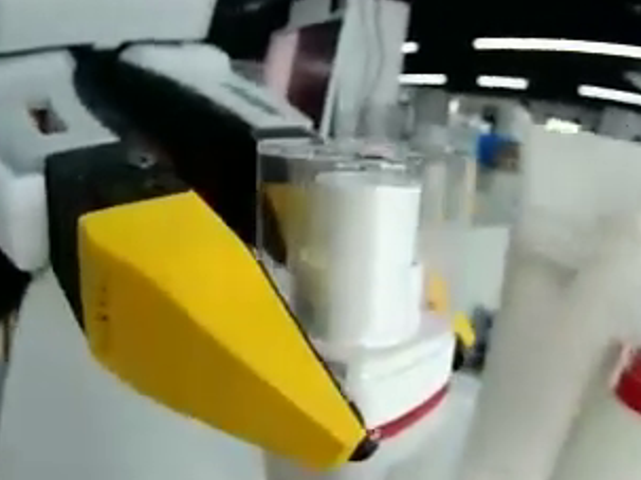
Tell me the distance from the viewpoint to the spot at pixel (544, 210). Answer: 5.4 in
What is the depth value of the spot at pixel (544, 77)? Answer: 148.9 in
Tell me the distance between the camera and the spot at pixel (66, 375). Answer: 11.5 in
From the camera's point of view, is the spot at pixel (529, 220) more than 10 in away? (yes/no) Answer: no
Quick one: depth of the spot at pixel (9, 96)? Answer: 3.4 in
